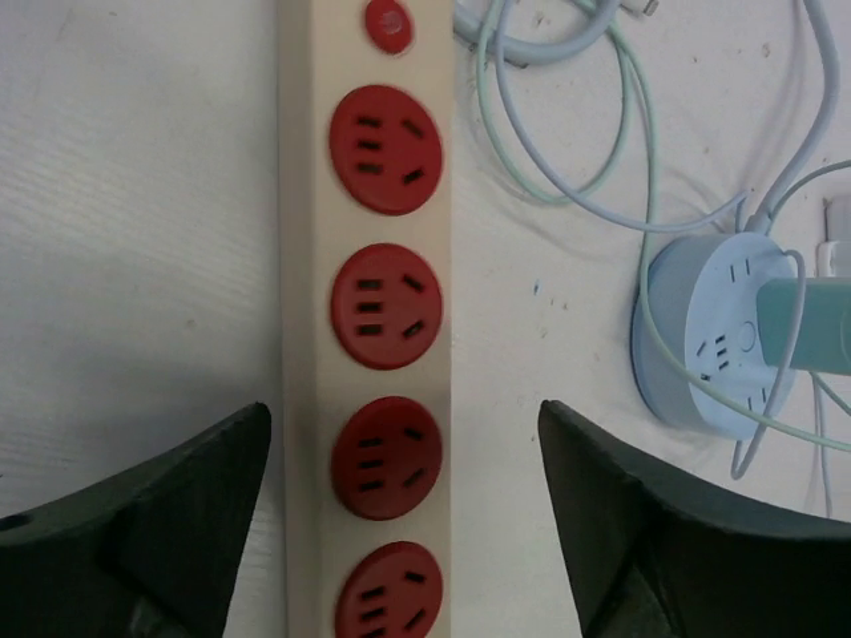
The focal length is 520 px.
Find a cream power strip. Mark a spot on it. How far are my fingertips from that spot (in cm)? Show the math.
Where the fingertips would meet: at (405, 409), depth ~ 14.8 cm
Cream power strip: at (366, 200), depth ~ 14.4 cm
Forward = object depth - fingertip depth = 14.4 - 14.8 = -0.4 cm
Right of the fingertips ~ -1.1 cm
Down from the fingertips ~ -5.9 cm
Straight-line distance = sqrt(forward**2 + right**2 + down**2) = sqrt((-0.4)**2 + (-1.1)**2 + (-5.9)**2) = 6.0 cm
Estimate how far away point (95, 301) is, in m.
0.139
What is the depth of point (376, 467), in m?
0.149
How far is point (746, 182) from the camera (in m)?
0.288
